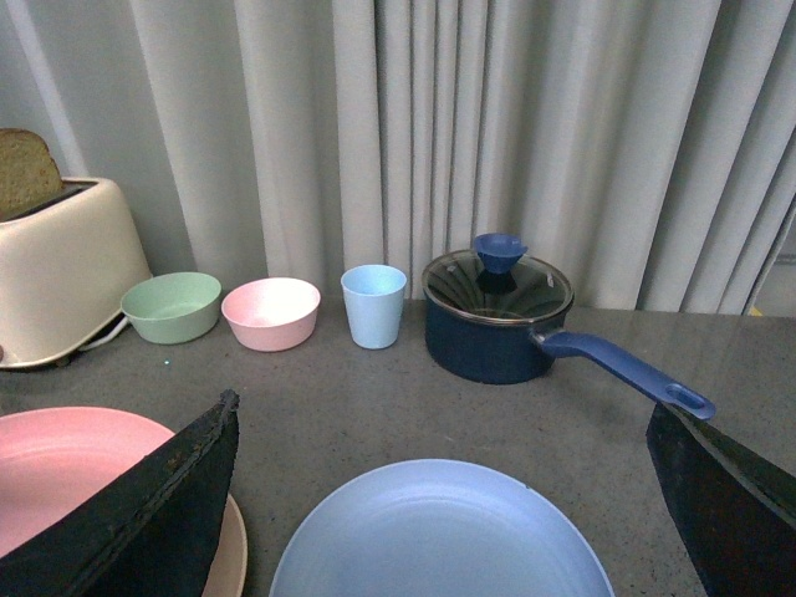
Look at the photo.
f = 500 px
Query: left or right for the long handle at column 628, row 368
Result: Right
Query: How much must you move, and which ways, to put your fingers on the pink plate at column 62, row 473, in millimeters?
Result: 285 mm left, 253 mm down, 203 mm forward
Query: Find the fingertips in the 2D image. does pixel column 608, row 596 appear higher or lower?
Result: Lower
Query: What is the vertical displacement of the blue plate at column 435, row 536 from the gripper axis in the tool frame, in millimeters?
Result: 271 mm down
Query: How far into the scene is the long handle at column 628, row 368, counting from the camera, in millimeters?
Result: 413 mm
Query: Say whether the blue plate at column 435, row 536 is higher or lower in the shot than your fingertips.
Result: Lower
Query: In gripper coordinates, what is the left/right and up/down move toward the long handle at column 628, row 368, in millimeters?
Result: 184 mm right, 184 mm down
